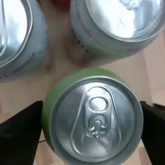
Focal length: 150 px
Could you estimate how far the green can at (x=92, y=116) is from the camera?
Approximately 3.1 inches
